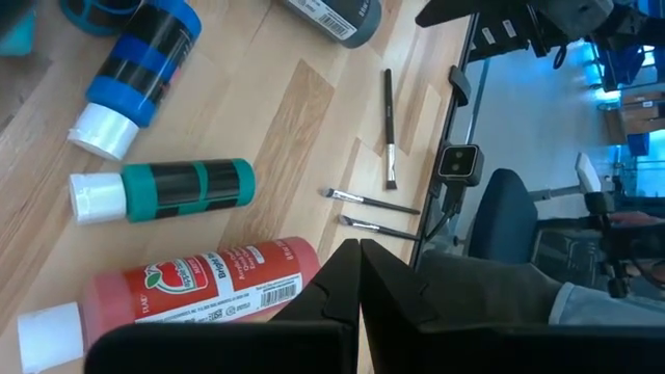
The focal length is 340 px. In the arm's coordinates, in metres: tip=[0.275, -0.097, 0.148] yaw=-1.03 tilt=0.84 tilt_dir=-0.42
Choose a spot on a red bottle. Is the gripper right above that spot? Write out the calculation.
Red bottle: pixel (198, 286)
Going straight down, the gripper lands at: (190, 234)
Gap right in the image ≈ -0.009 m, after correcting for the viewing angle (in raw pixels, the point is right of the landing spot)
Gap up in the image ≈ -0.027 m
Image right, in the arm's axes = (cos(yaw), sin(yaw)) = (cos(-1.03), sin(-1.03)) = (0.515, -0.857)
Image up, in the arm's axes = (-sin(yaw), cos(yaw)) = (0.857, 0.515)
Move = gap right × image right + gap up × image up = -0.009 × (0.515, -0.857) + (-0.027) × (0.857, 0.515) = (-0.028, -0.006) m
Goal = tip + move = (0.275, -0.097) + (-0.028, -0.006) = (0.247, -0.103) m
Distance to move = √((-0.028)² + (-0.006)²) = 0.029 m
Lined up (within 0.02 m)? 0.029 ≥ 0.02, so no
